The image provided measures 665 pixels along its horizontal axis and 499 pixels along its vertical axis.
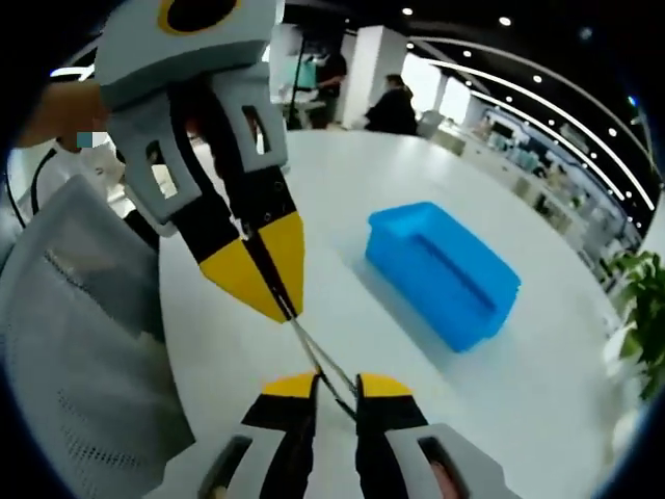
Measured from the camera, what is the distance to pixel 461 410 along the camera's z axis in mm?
142

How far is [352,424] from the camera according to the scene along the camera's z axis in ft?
0.439

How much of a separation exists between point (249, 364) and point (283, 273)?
106 mm

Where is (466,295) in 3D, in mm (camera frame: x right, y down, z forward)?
(161, 39, 236)

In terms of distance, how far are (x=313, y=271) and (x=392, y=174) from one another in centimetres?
36.3

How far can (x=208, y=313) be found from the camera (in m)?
0.180

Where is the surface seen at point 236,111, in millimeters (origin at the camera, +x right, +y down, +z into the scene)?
(-43, -66, 71)

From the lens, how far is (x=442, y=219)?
27.1cm

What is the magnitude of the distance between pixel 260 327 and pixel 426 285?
15.7cm

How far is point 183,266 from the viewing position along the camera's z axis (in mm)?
211

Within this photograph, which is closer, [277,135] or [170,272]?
[277,135]

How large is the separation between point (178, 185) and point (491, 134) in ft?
17.081

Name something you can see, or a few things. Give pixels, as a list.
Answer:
- tweezers (310, 348)

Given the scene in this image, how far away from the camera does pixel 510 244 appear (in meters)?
0.360

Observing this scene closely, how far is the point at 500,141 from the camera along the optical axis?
3046 mm

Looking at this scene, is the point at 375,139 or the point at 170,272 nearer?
the point at 170,272

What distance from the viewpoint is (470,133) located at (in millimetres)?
3235

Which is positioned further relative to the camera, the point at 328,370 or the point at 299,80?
the point at 299,80
